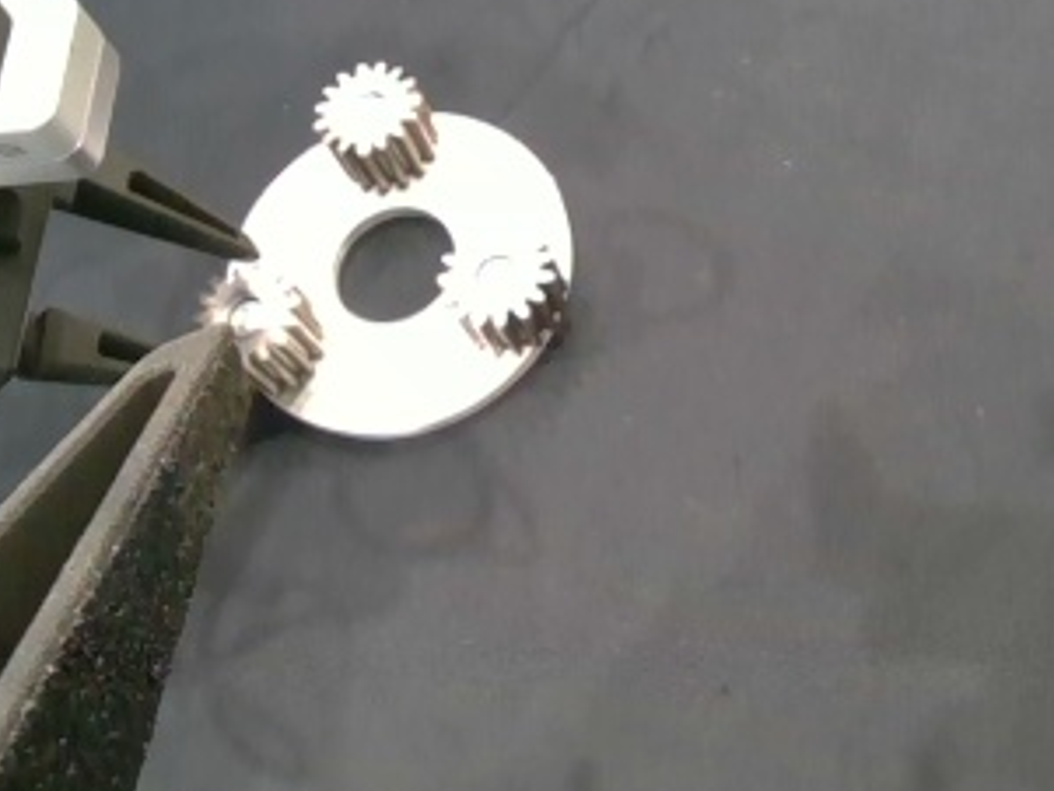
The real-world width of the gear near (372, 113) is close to 4 cm.
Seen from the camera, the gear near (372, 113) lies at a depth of 43 cm.
